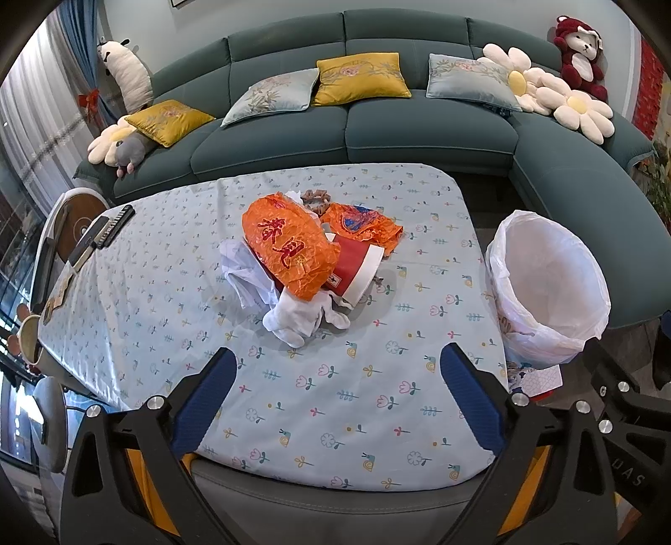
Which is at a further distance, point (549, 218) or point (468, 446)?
point (549, 218)

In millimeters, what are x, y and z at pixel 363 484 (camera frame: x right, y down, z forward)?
(29, 227, 207)

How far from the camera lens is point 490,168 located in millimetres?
878

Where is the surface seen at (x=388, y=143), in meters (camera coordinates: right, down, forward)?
(0.193, -0.475, 0.852)

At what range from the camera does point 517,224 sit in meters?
0.36

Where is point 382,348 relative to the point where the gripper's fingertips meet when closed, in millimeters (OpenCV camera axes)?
(57, 58, 171)

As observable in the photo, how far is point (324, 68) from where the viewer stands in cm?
101.2

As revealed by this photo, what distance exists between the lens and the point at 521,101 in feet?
2.78

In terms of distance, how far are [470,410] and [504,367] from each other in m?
0.25

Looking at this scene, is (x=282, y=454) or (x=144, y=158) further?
(x=144, y=158)

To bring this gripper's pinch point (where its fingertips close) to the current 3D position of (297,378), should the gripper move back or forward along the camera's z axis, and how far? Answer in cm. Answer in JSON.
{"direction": "forward", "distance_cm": 16.1}

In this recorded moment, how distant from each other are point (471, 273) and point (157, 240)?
0.65m

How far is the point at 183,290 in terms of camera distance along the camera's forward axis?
40.1 cm

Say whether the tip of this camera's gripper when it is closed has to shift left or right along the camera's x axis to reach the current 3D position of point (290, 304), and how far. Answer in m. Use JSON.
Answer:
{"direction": "left", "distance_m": 0.054}

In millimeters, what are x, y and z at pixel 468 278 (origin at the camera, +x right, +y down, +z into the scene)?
(191, 8, 340)

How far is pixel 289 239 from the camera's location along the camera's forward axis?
0.978 feet

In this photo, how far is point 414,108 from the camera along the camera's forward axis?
2.728ft

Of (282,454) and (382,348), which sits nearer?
(282,454)

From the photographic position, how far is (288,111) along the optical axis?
94.2cm

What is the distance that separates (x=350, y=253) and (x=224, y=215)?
1.074 ft

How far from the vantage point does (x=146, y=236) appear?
52.9 centimetres

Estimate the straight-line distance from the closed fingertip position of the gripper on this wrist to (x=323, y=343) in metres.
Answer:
0.20

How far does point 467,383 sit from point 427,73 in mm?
1472

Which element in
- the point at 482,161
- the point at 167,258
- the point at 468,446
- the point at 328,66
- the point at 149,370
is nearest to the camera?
the point at 468,446

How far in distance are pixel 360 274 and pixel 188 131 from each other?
1399 millimetres

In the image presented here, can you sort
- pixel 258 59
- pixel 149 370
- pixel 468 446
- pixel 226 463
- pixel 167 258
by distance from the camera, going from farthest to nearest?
1. pixel 258 59
2. pixel 167 258
3. pixel 149 370
4. pixel 226 463
5. pixel 468 446

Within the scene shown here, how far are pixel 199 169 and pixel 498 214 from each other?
1381 mm
